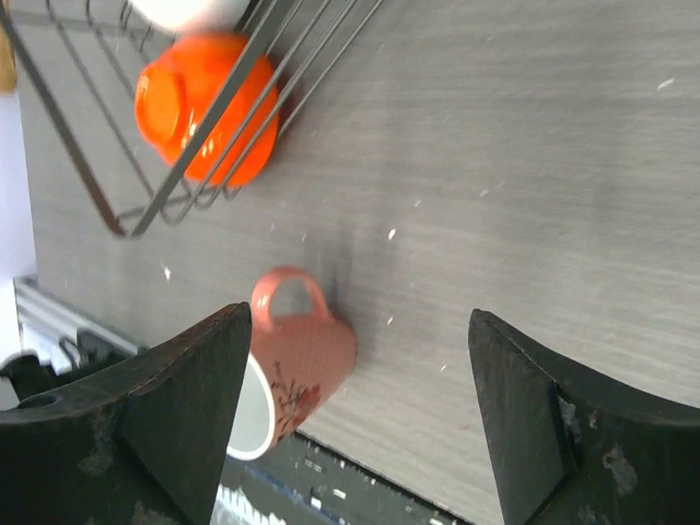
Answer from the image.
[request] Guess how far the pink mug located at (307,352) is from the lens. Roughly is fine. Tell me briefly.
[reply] The pink mug located at (307,352) lies at roughly 12 inches from the camera.
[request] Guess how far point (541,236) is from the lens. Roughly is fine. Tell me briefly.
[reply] Point (541,236) lies at roughly 10 inches from the camera.
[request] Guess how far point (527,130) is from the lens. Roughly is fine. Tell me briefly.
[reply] Point (527,130) lies at roughly 10 inches from the camera.
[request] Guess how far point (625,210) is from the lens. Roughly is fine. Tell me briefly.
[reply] Point (625,210) lies at roughly 9 inches from the camera.
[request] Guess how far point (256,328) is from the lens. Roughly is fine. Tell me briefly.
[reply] Point (256,328) lies at roughly 12 inches from the camera.
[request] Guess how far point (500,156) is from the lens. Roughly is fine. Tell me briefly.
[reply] Point (500,156) lies at roughly 11 inches from the camera.
